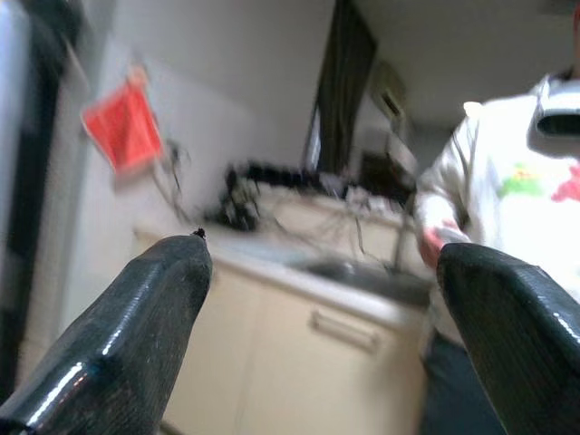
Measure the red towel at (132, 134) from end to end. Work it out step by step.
Physical size ≈ 19.8 cm
Edge pixels: (108, 98), (150, 160)
Size in the image = sqrt((150 - 108)^2 + (160 - 98)^2) = 75 px
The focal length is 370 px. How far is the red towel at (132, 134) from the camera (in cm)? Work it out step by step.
Depth = focal length * physical size / size in the image = 370 * 19.8 / 75 = 97.7 cm
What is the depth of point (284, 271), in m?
1.024
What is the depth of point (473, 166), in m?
0.685
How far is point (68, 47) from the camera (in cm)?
94.2
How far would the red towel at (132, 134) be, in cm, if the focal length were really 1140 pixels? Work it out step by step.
Depth = focal length * physical size / size in the image = 1140 * 19.8 / 75 = 301.0 cm
